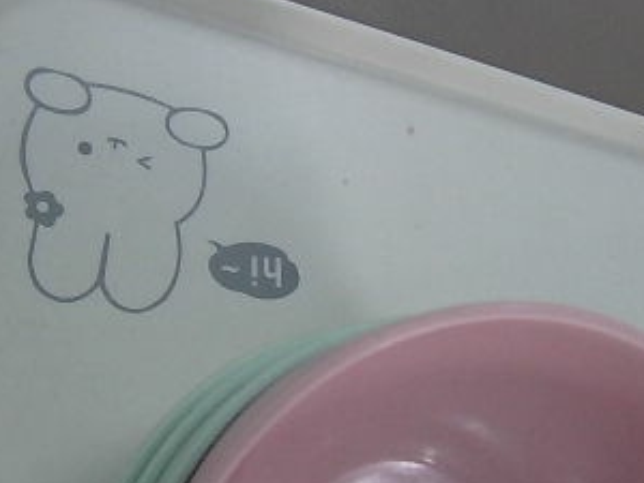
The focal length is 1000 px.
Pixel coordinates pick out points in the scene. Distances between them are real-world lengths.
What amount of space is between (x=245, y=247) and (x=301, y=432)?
0.317 ft

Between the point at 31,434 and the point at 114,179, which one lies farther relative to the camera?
the point at 114,179

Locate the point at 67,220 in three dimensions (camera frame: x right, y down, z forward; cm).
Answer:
(-6.9, -0.6, 26.7)

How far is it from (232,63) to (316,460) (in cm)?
12.8

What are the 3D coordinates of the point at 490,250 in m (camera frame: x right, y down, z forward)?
(0.054, 0.003, 0.328)

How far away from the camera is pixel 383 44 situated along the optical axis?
31.5cm

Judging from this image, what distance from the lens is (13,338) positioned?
0.255 metres

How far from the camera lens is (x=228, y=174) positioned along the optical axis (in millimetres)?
290

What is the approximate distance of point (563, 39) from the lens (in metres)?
0.359

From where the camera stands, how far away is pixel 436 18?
1.099 ft

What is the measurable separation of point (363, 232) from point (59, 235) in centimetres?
9.4

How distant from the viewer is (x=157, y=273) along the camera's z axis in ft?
0.905

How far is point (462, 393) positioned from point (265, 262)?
0.309ft

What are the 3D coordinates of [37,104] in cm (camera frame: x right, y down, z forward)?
(-7.8, -3.8, 26.8)

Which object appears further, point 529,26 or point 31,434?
point 529,26

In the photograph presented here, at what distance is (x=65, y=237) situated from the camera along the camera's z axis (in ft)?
0.871

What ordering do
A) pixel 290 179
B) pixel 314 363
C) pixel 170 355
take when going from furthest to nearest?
pixel 290 179 → pixel 170 355 → pixel 314 363

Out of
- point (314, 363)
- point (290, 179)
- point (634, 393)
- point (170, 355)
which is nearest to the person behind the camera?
point (314, 363)

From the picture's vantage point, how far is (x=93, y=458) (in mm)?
260

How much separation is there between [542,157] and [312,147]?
8.7cm

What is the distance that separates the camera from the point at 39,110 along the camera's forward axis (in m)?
0.268

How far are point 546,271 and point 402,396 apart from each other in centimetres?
14.1

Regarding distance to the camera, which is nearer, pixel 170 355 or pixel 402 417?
pixel 402 417
